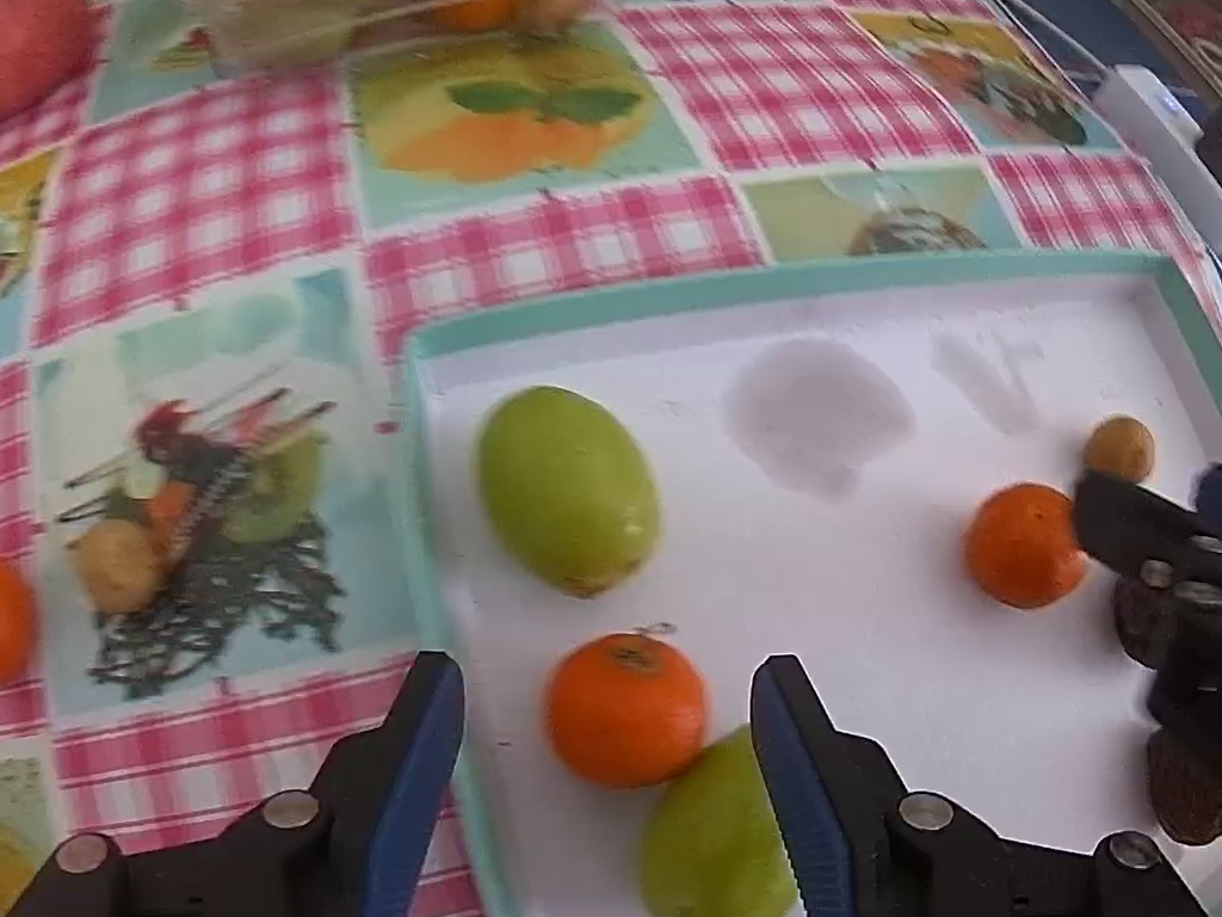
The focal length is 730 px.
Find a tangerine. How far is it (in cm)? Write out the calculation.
Location: (623, 700)
Edges: (545, 710), (707, 710)
Apparent span = 707 − 545 = 162 px
Actual span ≈ 3.3 cm
Distance = focal length × actual span ÷ apparent span = 730 × 3.3 ÷ 162 = 14.9 cm
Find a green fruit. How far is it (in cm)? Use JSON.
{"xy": [716, 878], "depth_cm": 12.8}
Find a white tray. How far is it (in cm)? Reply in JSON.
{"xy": [1007, 711], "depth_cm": 17.6}
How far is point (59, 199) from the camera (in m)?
0.212
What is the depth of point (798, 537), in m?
0.190
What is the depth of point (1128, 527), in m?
0.118
